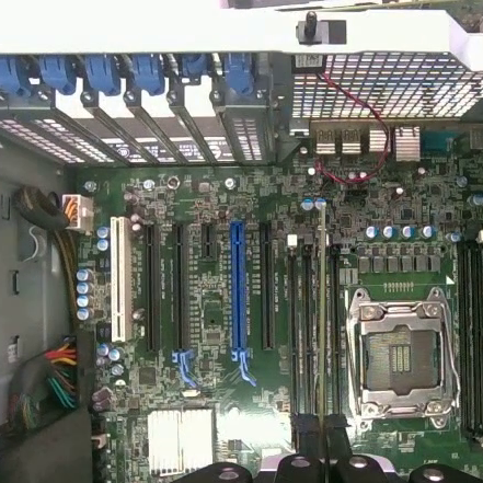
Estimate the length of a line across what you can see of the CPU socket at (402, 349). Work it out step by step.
Physical size ≈ 8.3 cm
Opposite edges: (402, 302), (403, 417)
Size in the image = √((403 - 402)² + (417 - 302)²) = 115 px
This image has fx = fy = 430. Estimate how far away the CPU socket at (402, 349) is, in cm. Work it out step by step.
Distance = focal length × physical size / size in the image = 430 × 8.3 / 115 = 31.0 cm
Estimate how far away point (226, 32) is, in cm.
16.4
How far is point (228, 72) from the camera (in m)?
0.19
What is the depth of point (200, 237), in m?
0.31
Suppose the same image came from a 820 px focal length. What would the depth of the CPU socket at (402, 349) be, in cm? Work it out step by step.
Distance = focal length × physical size / size in the image = 820 × 8.3 / 115 = 59.2 cm
